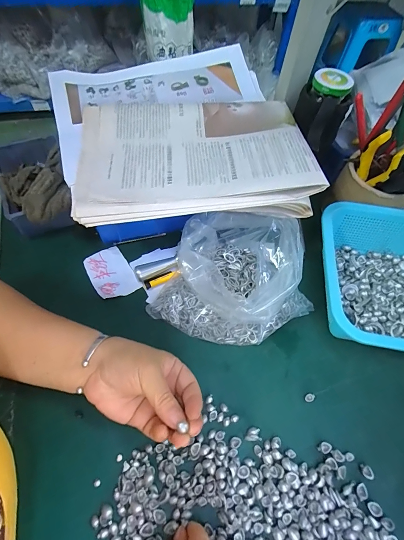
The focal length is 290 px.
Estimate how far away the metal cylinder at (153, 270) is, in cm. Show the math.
Endpoints: (136, 275), (177, 260)
Actual span ≈ 5.9 cm
Span in the image = √((177 − 136)² + (275 − 260)²) = 44 px
Distance from the camera = focal length × actual span / span in the image = 290 × 5.9 / 44 = 38.9 cm
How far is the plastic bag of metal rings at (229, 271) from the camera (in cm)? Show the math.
Endpoints: (146, 307), (313, 307)
Actual span ≈ 20.1 cm
Span in the image = 313 − 146 = 167 px
Distance from the camera = focal length × actual span / span in the image = 290 × 20.1 / 167 = 34.9 cm
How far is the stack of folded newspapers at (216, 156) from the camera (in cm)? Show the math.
Endpoints: (71, 189), (324, 174)
Actual span ≈ 31.5 cm
Span in the image = √((324 − 71)² + (189 − 174)²) = 253 px
Distance from the camera = focal length × actual span / span in the image = 290 × 31.5 / 253 = 36.1 cm
